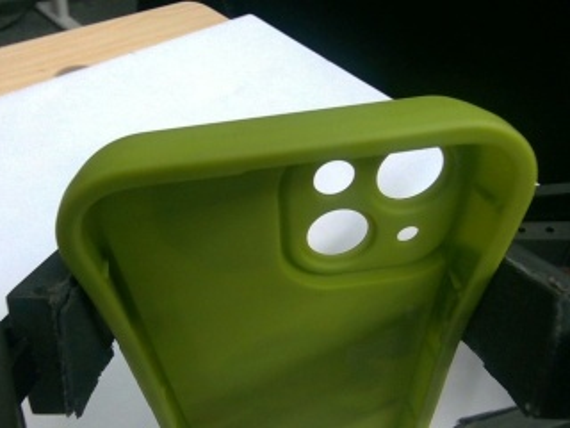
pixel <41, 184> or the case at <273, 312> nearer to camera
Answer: The case at <273, 312>
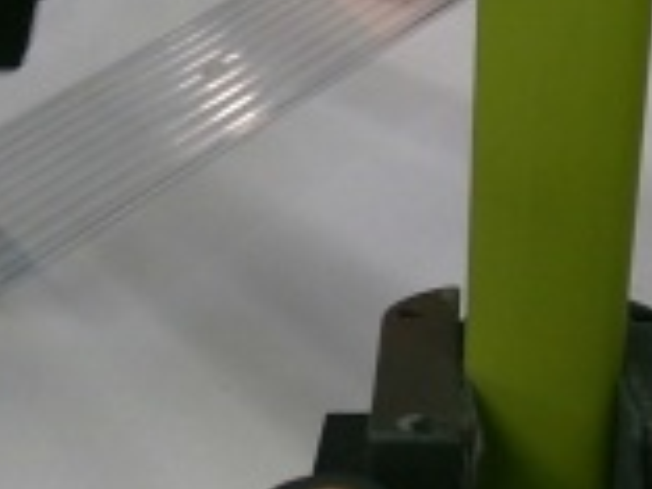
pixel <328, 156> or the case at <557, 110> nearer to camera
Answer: The case at <557, 110>
